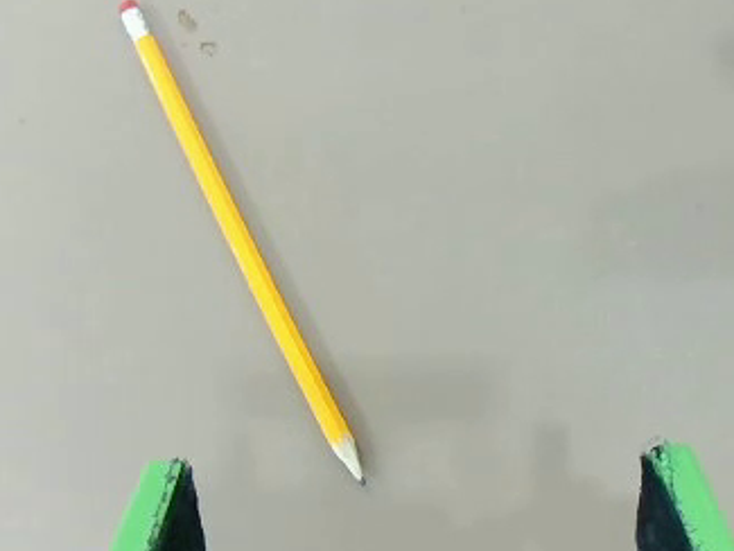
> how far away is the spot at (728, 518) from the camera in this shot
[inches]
9.0 in
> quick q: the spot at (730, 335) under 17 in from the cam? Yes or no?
yes
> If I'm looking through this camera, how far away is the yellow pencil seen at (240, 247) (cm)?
25.6 cm
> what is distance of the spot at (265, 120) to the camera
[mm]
264 mm
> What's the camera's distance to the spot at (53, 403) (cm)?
27.0 cm
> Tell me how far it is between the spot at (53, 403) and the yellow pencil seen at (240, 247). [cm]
8.9 cm
